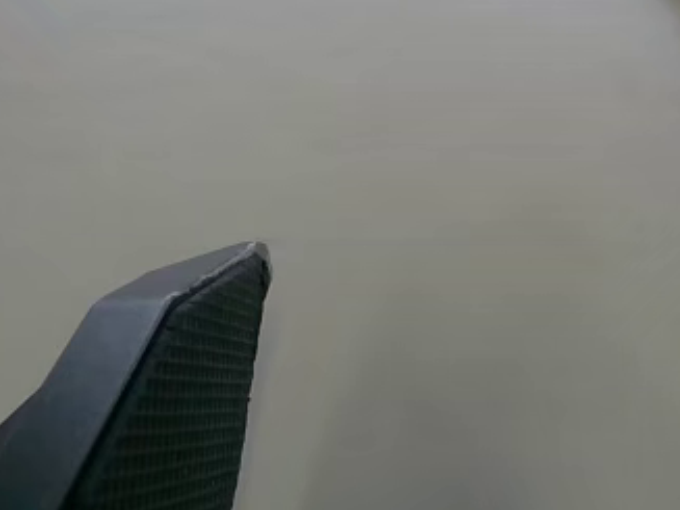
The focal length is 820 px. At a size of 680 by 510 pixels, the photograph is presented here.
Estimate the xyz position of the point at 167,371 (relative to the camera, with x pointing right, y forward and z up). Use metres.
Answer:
(-0.015, 0.075, -0.010)

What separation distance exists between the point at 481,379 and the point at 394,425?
0.049ft

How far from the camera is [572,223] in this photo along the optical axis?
5.56 inches

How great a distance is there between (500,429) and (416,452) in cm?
1.2

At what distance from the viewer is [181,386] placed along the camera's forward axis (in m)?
0.078

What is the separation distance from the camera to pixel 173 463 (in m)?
0.075

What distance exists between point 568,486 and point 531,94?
0.286ft

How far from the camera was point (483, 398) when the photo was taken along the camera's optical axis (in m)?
0.120

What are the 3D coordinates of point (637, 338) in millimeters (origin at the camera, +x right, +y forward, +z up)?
(46, 124, -13)

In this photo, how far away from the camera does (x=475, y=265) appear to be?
13.7 centimetres

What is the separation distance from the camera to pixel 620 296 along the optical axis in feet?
0.425

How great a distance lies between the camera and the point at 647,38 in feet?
0.587

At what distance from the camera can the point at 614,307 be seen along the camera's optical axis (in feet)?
0.422

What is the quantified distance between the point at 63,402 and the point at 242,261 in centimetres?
3.2

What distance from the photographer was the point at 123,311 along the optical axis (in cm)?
7.8

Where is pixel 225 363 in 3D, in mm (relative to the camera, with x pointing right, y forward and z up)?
(-12, 90, -11)
